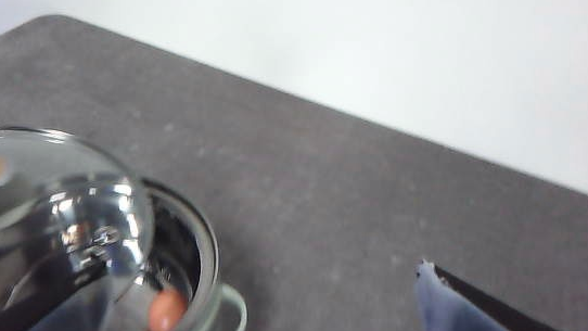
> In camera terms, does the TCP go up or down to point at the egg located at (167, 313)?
Down
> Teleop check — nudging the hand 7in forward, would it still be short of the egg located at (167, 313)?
Yes
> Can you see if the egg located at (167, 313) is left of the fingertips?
Yes
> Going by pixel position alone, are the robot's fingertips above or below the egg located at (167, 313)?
Above
